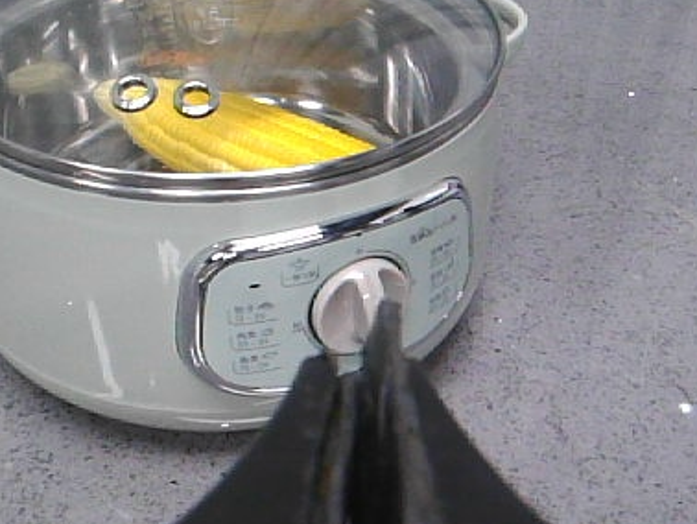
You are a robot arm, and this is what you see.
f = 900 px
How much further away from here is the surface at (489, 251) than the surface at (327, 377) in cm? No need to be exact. 37 centimetres.
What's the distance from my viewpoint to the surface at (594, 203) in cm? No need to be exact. 53 centimetres.
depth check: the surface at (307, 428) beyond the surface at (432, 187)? No.
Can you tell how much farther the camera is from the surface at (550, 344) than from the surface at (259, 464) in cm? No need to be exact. 34 centimetres.
